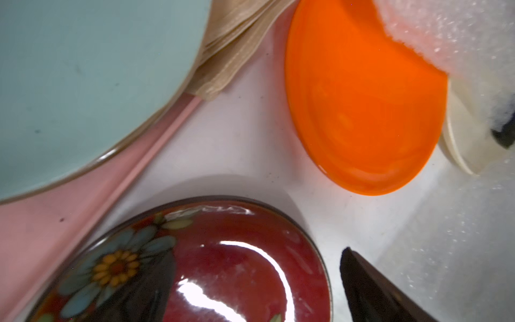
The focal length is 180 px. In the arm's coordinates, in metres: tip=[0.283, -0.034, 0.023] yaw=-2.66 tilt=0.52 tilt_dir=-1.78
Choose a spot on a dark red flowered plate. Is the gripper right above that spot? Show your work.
Dark red flowered plate: at (236, 265)
Where the gripper would land: (248, 246)
Error right in the image ≈ -0.007 m
Error up in the image ≈ -0.010 m
Image right, in the arm's axes = (cos(yaw), sin(yaw)) = (cos(-2.66), sin(-2.66)) = (-0.886, -0.463)
Image up, in the arm's axes = (-sin(yaw), cos(yaw)) = (0.463, -0.886)
Move = error right × image right + error up × image up = -0.007 × (-0.886, -0.463) + (-0.010) × (0.463, -0.886) = (0.002, 0.012) m
Goal = tip + move = (0.283, -0.034) + (0.002, 0.012) = (0.285, -0.022) m
Distance to move = √(0.002² + 0.012²) = 0.012 m
Lined up (within 0.02 m)? 0.012 < 0.02, so yes
